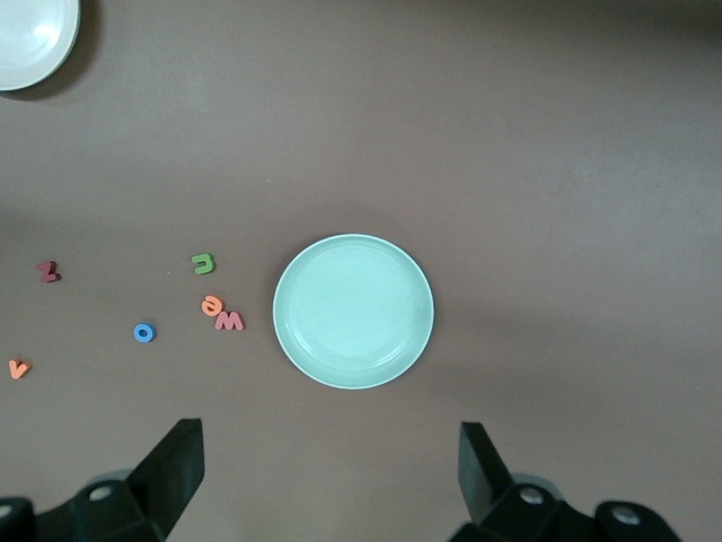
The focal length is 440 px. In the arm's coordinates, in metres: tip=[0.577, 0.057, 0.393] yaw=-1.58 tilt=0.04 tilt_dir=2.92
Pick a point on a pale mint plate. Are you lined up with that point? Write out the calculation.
Pale mint plate: at (354, 299)
Going straight down, the gripper lands at: (354, 271)
Error right in the image ≈ -0.001 m
Error up in the image ≈ -0.037 m
Image right, in the arm's axes = (cos(yaw), sin(yaw)) = (cos(-1.58), sin(-1.58)) = (-0.009, -1.000)
Image up, in the arm's axes = (-sin(yaw), cos(yaw)) = (1.000, -0.009)
Move = error right × image right + error up × image up = -0.001 × (-0.009, -1.000) + (-0.037) × (1.000, -0.009) = (-0.037, 0.001) m
Target = tip + move = (0.577, 0.057) + (-0.037, 0.001) = (0.540, 0.058) m
Length of the move = √((-0.037)² + 0.001²) = 0.037 m
Lined up (within 0.02 m)? 0.037 ≥ 0.02, so no
